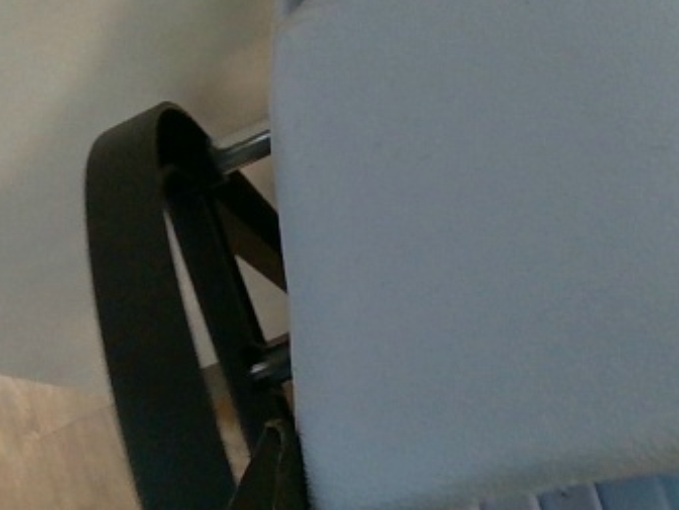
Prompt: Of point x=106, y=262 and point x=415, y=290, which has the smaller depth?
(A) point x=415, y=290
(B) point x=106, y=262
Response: A

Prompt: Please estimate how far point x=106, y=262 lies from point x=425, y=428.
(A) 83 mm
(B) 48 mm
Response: A

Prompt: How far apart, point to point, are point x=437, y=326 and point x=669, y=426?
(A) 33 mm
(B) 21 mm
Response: B

